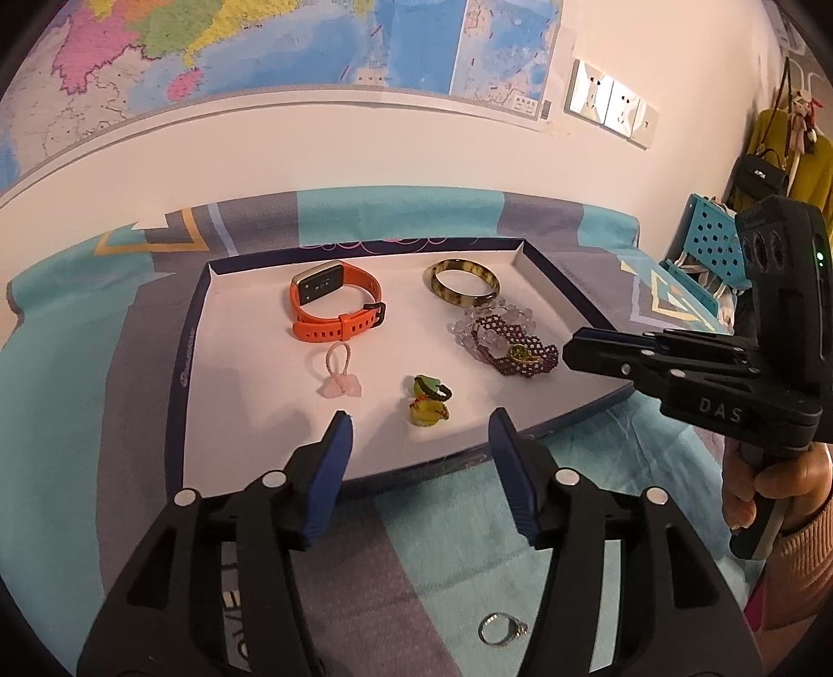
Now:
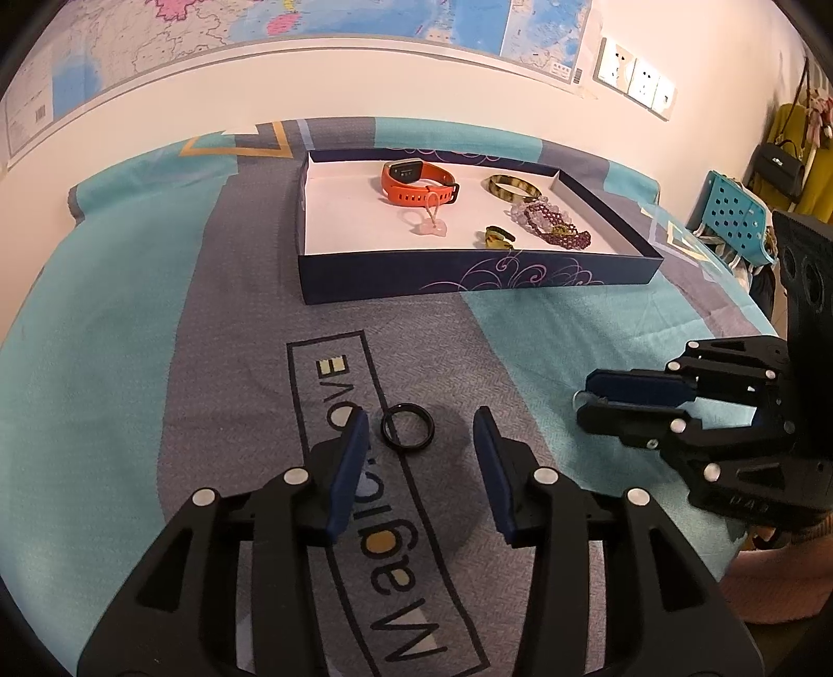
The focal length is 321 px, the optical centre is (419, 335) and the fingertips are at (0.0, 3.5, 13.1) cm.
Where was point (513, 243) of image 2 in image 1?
[448, 404]
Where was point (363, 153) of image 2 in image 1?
[272, 257]
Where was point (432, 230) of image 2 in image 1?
[341, 392]
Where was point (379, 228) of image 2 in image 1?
[278, 390]
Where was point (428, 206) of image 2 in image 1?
[345, 338]
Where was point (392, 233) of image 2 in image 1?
[292, 398]
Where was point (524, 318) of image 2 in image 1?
[453, 525]
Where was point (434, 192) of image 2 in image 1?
[350, 322]
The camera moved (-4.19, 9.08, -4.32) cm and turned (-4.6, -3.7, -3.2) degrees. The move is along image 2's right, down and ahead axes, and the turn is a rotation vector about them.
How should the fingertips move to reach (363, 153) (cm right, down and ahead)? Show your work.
Same point in image 1: (272, 257)
Lens distortion: too large to triangulate
Depth: about 27.1 cm
Right of the camera: about -5.4 cm
Down from the camera: about -17.5 cm
Offset = (right, down, depth) - fingertips = (-5.4, -17.5, 27.1) - (0.0, 3.5, 13.1) = (-5.4, -21.0, 14.0) cm
Would closing now pinch that exact spot? no
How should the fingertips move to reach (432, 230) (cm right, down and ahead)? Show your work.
Same point in image 1: (341, 392)
Lens distortion: small
Without the rotation = (341, 392) rotated by (4.6, 3.7, 3.2) degrees = (361, 361)
Disparity in y = 361 - 230 = 131 px
Pixels from centre = 361 - 335 = 26 px
Depth = (focal length * move down - pixels from centre * move ahead) / disparity = (321 * 9.08 - 26 * (-4.32)) / 131 = (2914.68 - (-112.32)) / 131 = 3027 / 131 = 23.1 cm
Right of the camera: about 1.0 cm
Down from the camera: about -7.9 cm
Offset = (right, down, depth) - fingertips = (1.0, -7.9, 23.1) - (0.0, 3.5, 13.1) = (1.0, -11.4, 10.0) cm
Would closing now pinch that exact spot? no
